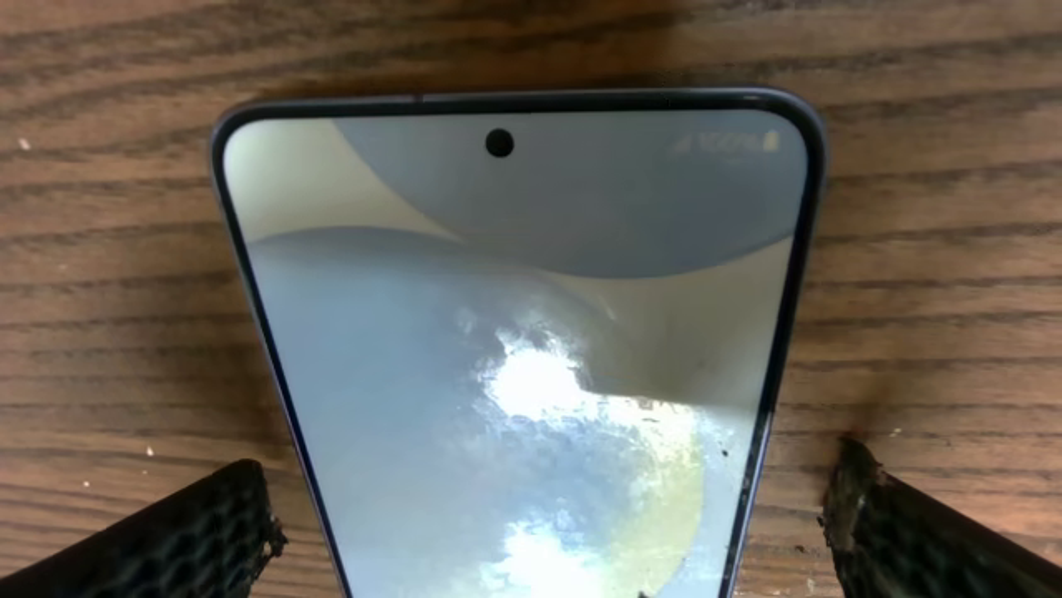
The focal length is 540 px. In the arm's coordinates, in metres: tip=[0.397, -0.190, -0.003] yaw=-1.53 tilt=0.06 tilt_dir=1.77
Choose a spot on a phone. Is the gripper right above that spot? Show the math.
Phone: at (515, 333)
Spot straight below the gripper: (527, 491)
Offset right in the image ≈ -0.002 m
Offset up in the image ≈ 0.033 m
Image right, in the arm's axes = (cos(yaw), sin(yaw)) = (cos(-1.53), sin(-1.53)) = (0.041, -0.999)
Image up, in the arm's axes = (-sin(yaw), cos(yaw)) = (0.999, 0.041)
Move = offset right · image right + offset up · image up = -0.002 · (0.041, -0.999) + 0.033 · (0.999, 0.041) = (0.033, 0.003) m
Goal = tip + move = (0.397, -0.190) + (0.033, 0.003) = (0.430, -0.187) m
Distance to move = √(0.033² + 0.003²) = 0.033 m
Lined up (within 0.02 m)? 0.033 ≥ 0.02, so no
